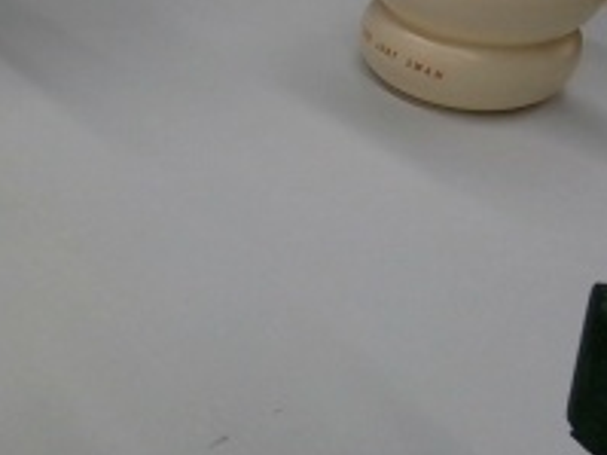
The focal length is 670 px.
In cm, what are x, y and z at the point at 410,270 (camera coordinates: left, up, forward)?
(-3.5, -1.5, 23.5)

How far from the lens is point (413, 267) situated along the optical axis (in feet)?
0.777

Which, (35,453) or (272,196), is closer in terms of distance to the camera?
(35,453)

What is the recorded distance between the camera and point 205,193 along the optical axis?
258mm

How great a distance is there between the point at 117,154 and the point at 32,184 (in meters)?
0.039

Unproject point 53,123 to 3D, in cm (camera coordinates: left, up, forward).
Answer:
(11.3, 4.7, 28.8)

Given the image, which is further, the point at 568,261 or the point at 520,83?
the point at 520,83

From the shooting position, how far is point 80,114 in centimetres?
29.6

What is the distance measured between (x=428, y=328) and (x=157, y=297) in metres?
0.087

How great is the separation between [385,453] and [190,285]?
0.271ft

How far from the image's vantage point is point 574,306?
9.01 inches

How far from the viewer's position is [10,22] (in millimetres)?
368

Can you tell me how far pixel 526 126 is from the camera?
318 millimetres

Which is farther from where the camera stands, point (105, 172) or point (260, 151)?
point (260, 151)

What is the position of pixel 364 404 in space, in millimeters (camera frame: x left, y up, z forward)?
(-16, -50, 189)

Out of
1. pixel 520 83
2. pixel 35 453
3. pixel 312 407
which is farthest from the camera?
pixel 520 83

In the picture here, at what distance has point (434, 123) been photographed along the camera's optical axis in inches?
12.36

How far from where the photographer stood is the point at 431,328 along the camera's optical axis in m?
0.215

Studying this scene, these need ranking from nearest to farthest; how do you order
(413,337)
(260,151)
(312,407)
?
(312,407)
(413,337)
(260,151)

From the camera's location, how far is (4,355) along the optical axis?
0.186 m

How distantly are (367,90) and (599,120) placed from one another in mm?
105

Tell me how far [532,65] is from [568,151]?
0.131 feet

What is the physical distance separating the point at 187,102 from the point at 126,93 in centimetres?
3.1
